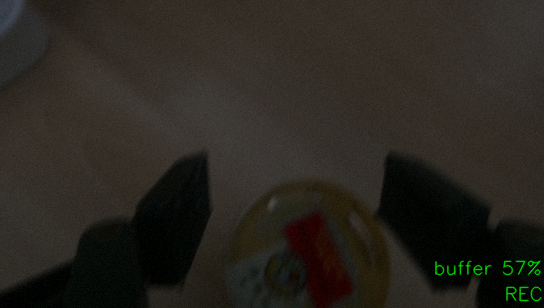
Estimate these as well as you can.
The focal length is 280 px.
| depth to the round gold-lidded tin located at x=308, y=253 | 10 centimeters |
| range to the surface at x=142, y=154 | 14 centimeters |
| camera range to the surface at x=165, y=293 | 13 centimeters |
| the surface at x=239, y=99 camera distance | 16 centimeters |
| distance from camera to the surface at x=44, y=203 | 13 centimeters |
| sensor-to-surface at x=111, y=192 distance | 14 centimeters |
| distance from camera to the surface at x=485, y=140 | 17 centimeters |
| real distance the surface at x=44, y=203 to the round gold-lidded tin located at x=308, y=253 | 13 centimeters |
